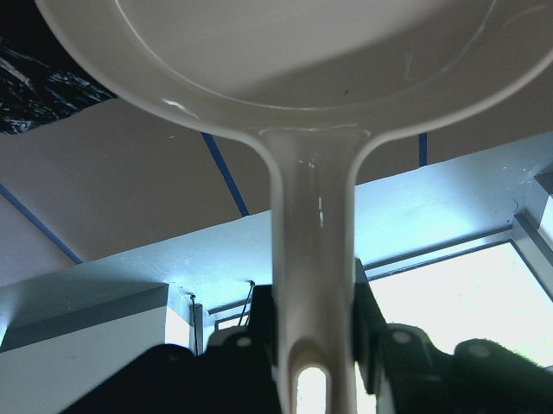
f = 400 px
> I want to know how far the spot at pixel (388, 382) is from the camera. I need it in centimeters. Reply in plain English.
The distance between the camera and the spot at pixel (388, 382) comes out to 9 cm.
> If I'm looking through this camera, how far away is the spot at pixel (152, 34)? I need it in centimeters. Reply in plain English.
From where the picture was taken, the spot at pixel (152, 34) is about 19 cm away.
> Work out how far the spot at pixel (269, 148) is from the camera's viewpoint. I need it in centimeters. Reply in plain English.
From where the picture was taken, the spot at pixel (269, 148) is about 14 cm away.
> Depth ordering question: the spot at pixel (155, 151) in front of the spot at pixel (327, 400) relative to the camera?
No
